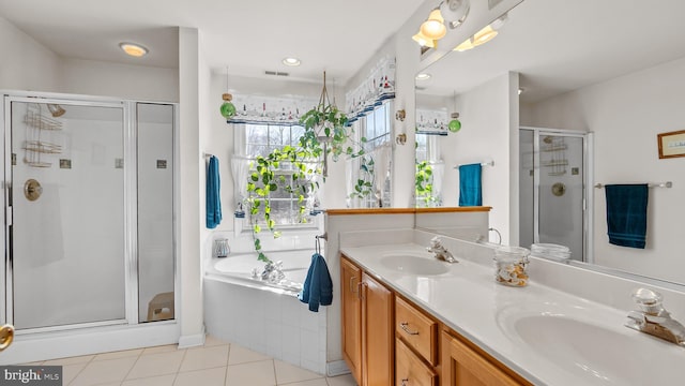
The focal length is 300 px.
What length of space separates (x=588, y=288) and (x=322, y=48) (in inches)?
105

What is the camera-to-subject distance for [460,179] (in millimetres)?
1777

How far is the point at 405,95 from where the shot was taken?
7.86 feet

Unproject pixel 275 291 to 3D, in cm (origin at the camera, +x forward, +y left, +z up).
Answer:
(227, 51, -74)

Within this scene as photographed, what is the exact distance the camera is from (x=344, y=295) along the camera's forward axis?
1969 mm

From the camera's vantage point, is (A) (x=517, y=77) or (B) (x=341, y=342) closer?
(A) (x=517, y=77)

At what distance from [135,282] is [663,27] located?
3.42m

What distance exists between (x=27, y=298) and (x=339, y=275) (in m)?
2.54

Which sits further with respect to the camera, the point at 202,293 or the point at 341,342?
the point at 202,293

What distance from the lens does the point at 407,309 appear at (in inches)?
45.8

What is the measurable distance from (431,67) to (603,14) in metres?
1.06

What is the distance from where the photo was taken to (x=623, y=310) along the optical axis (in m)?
0.92

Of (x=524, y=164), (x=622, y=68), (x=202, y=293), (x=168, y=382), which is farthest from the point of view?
(x=202, y=293)

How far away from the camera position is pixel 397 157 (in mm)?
2549

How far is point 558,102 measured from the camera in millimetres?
1163

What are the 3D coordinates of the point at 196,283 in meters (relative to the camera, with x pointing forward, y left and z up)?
(2.50, 1.22, -0.76)

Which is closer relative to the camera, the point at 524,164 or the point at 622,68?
the point at 622,68

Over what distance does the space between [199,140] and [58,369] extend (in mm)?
1892

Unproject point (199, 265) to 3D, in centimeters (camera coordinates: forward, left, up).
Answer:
(251, 120, -61)

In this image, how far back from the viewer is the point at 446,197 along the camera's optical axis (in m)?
1.93

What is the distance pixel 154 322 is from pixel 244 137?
6.74ft

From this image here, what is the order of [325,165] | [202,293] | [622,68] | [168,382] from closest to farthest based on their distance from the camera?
1. [622,68]
2. [168,382]
3. [202,293]
4. [325,165]

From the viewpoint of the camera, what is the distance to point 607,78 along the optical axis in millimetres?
1008
